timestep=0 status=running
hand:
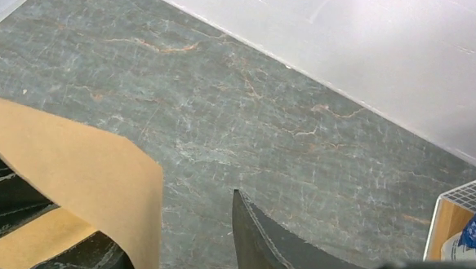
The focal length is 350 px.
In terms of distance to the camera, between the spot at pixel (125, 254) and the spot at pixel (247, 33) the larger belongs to the spot at pixel (247, 33).
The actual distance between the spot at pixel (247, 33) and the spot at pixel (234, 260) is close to 0.435 metres.
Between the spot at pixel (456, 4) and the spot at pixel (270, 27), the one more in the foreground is the spot at pixel (456, 4).
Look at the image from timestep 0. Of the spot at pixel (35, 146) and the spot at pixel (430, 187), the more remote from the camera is the spot at pixel (430, 187).
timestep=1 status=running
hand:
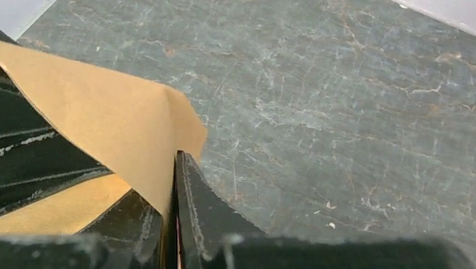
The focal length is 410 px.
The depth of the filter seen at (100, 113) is 0.110 metres.
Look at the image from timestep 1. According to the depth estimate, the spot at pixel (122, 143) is 0.108 metres from the camera.
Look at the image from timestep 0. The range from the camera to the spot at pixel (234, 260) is 0.518 metres.
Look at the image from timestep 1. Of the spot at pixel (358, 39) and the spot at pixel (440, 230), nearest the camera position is the spot at pixel (440, 230).
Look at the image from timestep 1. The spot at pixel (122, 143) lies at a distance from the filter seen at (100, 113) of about 0.011 metres.
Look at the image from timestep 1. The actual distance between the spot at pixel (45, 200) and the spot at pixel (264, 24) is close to 0.570 metres.
